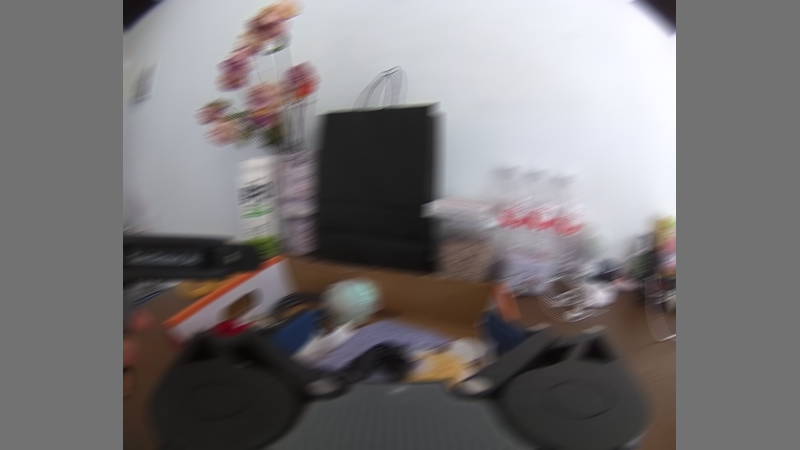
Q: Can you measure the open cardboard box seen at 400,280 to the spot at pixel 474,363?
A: 142 mm.
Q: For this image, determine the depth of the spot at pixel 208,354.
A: 64 mm.
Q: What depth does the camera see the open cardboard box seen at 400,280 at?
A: 337 mm.
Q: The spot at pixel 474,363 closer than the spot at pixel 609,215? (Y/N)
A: Y.
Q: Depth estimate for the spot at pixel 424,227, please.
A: 471 mm.
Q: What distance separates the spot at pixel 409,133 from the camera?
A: 433 mm.
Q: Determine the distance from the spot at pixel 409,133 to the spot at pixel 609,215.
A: 495 mm.
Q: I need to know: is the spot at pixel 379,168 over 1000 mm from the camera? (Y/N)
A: N.
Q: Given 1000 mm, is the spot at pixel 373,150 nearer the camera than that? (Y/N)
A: Y.
